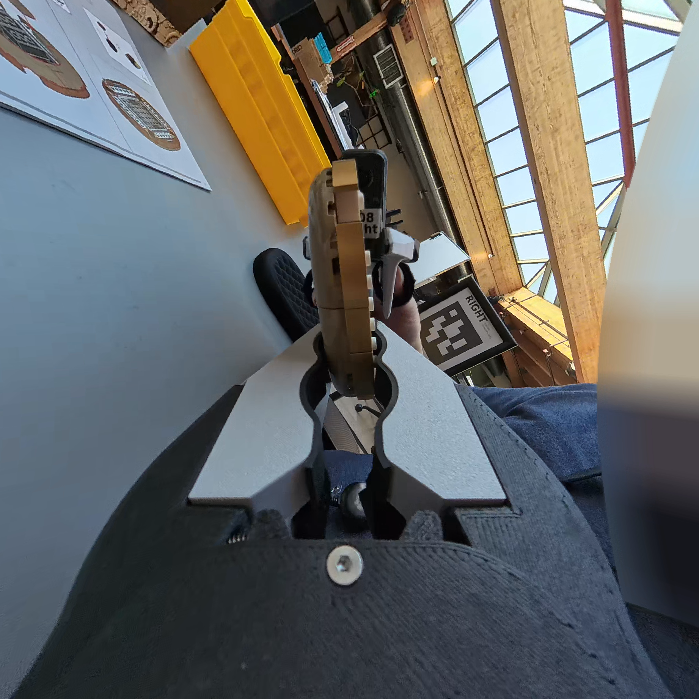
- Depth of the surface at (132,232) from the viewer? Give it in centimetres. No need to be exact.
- 20 centimetres from the camera.
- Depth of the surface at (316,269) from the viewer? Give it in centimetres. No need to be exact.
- 11 centimetres from the camera.
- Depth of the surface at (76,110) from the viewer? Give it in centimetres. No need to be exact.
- 20 centimetres from the camera.
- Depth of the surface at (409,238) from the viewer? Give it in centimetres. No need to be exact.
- 21 centimetres from the camera.
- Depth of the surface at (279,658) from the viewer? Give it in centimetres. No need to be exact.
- 4 centimetres from the camera.
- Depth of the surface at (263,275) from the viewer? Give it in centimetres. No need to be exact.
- 34 centimetres from the camera.
